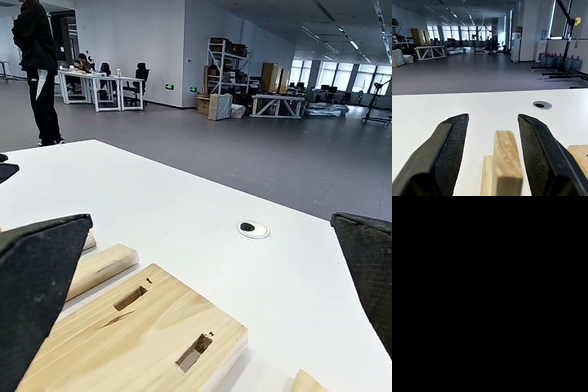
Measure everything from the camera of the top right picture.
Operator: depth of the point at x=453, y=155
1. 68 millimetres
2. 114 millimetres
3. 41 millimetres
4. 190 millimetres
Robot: 1
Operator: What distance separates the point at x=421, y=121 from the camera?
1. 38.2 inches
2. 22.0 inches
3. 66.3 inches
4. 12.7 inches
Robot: 4
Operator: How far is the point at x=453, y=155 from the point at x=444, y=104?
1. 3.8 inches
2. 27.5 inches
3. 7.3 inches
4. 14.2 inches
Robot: 4
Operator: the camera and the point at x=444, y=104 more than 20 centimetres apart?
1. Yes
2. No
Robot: 1
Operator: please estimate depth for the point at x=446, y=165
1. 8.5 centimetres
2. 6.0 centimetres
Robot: 2
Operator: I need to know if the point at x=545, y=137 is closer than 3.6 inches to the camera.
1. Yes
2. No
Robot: 1
